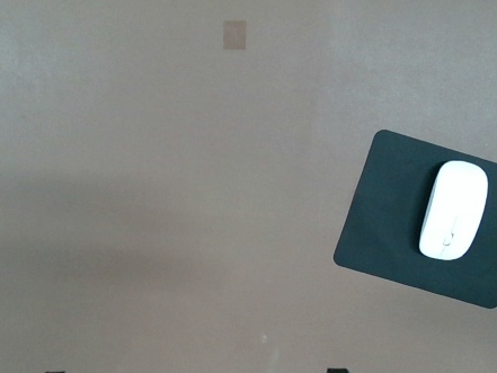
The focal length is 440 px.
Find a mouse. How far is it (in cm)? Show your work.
Pixel: (452, 227)
Opposite edges: (441, 259), (468, 162)
Size in pixels = √((468 − 441)² + (259 − 162)²) = 101 px
Actual size ≈ 11.0 cm
Depth = focal length × actual size / size in pixels = 440 × 11.0 / 101 = 47.9 cm
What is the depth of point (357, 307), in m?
0.520
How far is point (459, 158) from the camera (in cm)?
48.3
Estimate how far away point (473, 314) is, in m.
0.518
